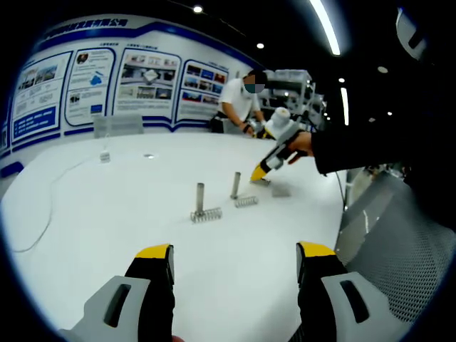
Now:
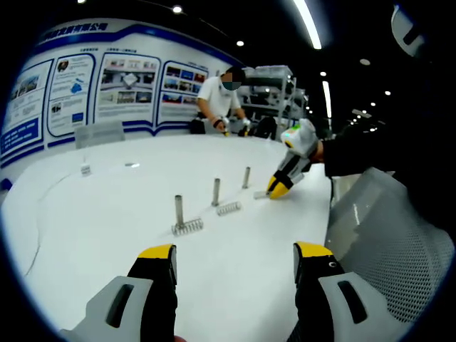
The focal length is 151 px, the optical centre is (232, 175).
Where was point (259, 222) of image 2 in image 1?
[275, 217]
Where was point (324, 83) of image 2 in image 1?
[342, 89]
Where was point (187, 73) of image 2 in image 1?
[207, 73]
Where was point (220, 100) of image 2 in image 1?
[242, 102]
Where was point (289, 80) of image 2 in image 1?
[308, 84]
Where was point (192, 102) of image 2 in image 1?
[211, 101]
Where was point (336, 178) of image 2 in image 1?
[350, 185]
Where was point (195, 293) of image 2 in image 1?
[208, 278]
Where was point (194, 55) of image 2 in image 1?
[215, 55]
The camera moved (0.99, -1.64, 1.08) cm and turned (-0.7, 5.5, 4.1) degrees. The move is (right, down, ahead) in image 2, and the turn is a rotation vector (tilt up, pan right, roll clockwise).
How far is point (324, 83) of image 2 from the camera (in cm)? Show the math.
Match in image 1: (342, 89)
Lens distortion: too large to triangulate
Depth by eye ≈ 318.2 cm
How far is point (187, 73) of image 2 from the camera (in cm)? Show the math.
Match in image 1: (207, 73)
Lens distortion: too large to triangulate
Depth by eye ≈ 208.1 cm
